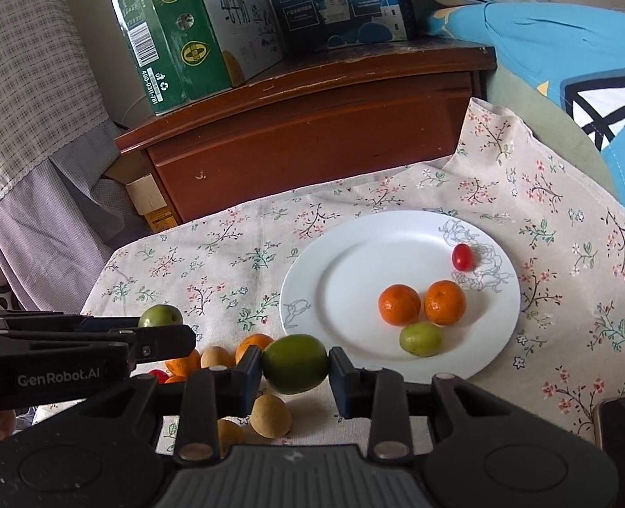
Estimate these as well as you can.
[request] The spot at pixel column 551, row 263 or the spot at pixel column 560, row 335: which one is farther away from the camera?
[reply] the spot at pixel column 551, row 263
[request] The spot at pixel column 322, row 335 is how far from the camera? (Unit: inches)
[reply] 9.9 inches
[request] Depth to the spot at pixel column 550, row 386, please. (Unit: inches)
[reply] 6.8 inches
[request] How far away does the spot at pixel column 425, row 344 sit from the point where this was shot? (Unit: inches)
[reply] 8.3 inches
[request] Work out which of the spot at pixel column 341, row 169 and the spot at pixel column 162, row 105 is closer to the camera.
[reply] the spot at pixel column 162, row 105
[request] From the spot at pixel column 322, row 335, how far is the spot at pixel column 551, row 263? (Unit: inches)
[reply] 8.9 inches
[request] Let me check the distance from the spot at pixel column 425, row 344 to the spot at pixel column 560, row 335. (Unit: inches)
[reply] 4.5 inches
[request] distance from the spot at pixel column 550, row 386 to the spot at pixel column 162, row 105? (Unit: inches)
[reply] 18.9 inches
